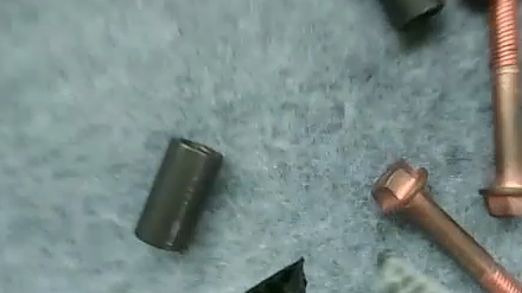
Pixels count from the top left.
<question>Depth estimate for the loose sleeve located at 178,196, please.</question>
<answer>around 16.7 cm</answer>
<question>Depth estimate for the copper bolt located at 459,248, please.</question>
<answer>around 17.5 cm</answer>
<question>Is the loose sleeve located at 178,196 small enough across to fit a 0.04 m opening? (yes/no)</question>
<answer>yes</answer>
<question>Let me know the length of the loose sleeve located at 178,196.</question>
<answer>around 3.5 cm</answer>
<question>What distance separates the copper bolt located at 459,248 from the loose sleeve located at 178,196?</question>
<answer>around 9.2 cm</answer>
